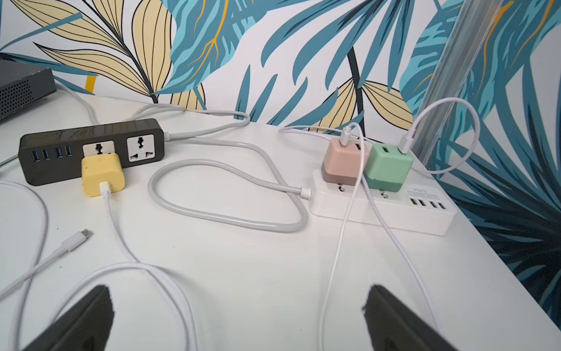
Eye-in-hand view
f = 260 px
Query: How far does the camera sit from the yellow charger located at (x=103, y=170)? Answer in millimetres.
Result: It's 270 mm away.
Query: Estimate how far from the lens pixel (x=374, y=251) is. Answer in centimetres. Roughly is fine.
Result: Depth: 31 cm.
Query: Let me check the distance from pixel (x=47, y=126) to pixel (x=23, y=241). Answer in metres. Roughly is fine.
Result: approx 0.24 m
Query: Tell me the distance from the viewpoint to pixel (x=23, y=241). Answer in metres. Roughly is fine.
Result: It's 0.21 m away.
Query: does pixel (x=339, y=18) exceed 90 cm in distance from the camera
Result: no
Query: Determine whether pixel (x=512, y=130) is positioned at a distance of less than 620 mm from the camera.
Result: yes
